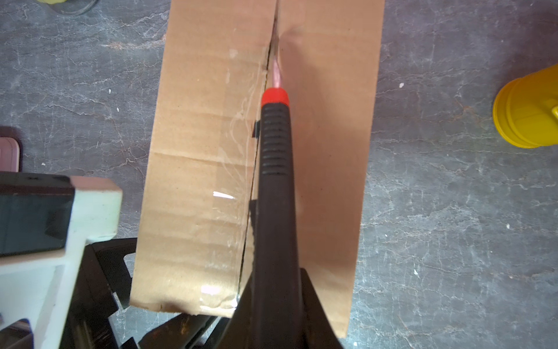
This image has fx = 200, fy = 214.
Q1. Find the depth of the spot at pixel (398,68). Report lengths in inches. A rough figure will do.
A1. Close to 11 inches.

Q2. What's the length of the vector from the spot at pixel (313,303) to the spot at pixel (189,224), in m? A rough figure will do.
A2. Best guess: 0.08 metres.

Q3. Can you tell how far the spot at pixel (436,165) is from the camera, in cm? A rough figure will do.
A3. Estimated at 27 centimetres.

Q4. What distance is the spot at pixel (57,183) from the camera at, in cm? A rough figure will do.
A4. It's about 10 centimetres away.

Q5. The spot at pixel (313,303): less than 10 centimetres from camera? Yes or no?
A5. Yes

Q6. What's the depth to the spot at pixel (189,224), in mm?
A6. It's roughly 118 millimetres from the lens.

